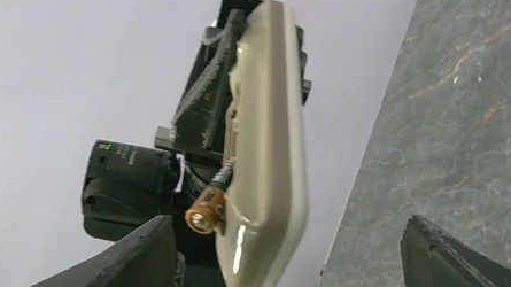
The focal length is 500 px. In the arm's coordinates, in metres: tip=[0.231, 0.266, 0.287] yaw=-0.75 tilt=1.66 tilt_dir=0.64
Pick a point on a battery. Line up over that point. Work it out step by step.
Battery: pixel (207, 215)
Going straight down, the gripper lands at: (288, 224)
Offset right in the image ≈ -0.018 m
Offset up in the image ≈ 0.011 m
Image right, in the arm's axes = (cos(yaw), sin(yaw)) = (cos(-0.75), sin(-0.75)) = (0.732, -0.682)
Image up, in the arm's axes = (-sin(yaw), cos(yaw)) = (0.682, 0.732)
Move = offset right × image right + offset up × image up = -0.018 × (0.732, -0.682) + 0.011 × (0.682, 0.732) = (-0.006, 0.020) m
Goal = tip + move = (0.231, 0.266) + (-0.006, 0.020) = (0.225, 0.286) m
Length of the move = √((-0.006)² + 0.020²) = 0.021 m
Lined up before the move (within 0.02 m)? 0.021 ≥ 0.02, so no
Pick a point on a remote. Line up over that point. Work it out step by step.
Remote: pixel (269, 146)
Going straight down, the gripper lands at: (288, 224)
Offset right in the image ≈ 0.009 m, after correcting for the viewing angle (in raw pixels, the point is left of the landing spot)
Offset up in the image ≈ 0.022 m
Image right, in the arm's axes = (cos(yaw), sin(yaw)) = (cos(-0.75), sin(-0.75)) = (0.732, -0.682)
Image up, in the arm's axes = (-sin(yaw), cos(yaw)) = (0.682, 0.732)
Move = offset right × image right + offset up × image up = 0.009 × (0.732, -0.682) + 0.022 × (0.682, 0.732) = (0.022, 0.010) m
Goal = tip + move = (0.231, 0.266) + (0.022, 0.010) = (0.253, 0.276) m
Length of the move = √(0.022² + 0.010²) = 0.024 m
Lined up before the move (within 0.02 m)? 0.024 ≥ 0.02, so no
